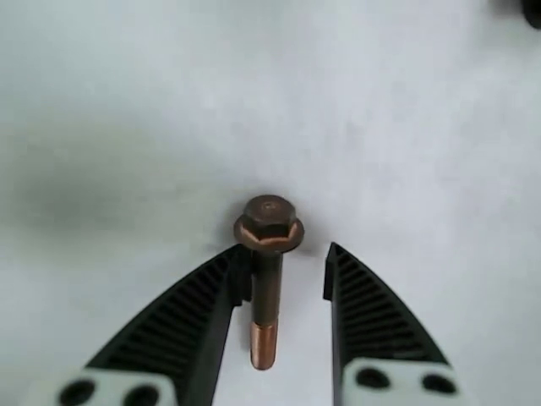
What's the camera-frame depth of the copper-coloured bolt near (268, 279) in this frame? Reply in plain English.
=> 125 millimeters or so.
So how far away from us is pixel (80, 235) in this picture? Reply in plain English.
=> The depth is 128 millimeters.
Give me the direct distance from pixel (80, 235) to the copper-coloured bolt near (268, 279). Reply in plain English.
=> My estimate is 64 millimeters.
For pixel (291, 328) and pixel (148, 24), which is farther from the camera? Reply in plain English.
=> Pixel (291, 328), I'd say.
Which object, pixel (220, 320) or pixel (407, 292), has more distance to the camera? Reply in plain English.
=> Farther: pixel (407, 292)
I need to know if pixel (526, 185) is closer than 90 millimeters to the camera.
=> no
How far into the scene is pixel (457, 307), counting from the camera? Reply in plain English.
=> About 143 millimeters.
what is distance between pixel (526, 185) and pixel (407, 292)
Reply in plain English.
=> 52 millimeters
